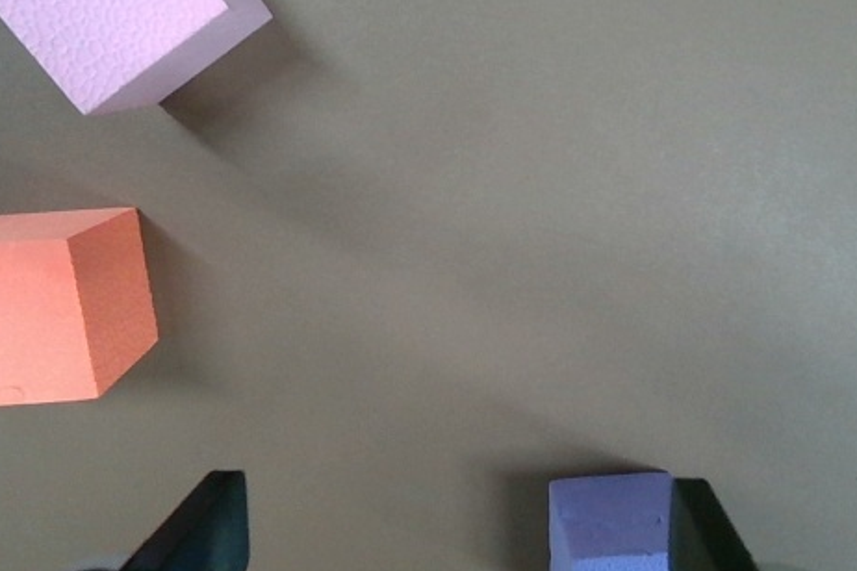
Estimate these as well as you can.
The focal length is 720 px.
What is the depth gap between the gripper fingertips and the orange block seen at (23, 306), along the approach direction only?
3.3 inches
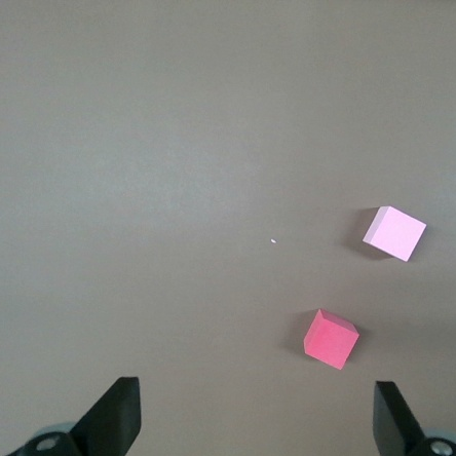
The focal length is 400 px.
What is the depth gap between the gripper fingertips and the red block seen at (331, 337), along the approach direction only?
16.2 inches
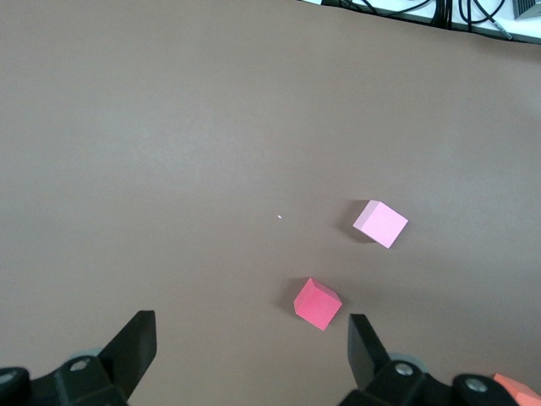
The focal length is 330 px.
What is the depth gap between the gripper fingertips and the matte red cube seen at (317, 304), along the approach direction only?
15.9 inches
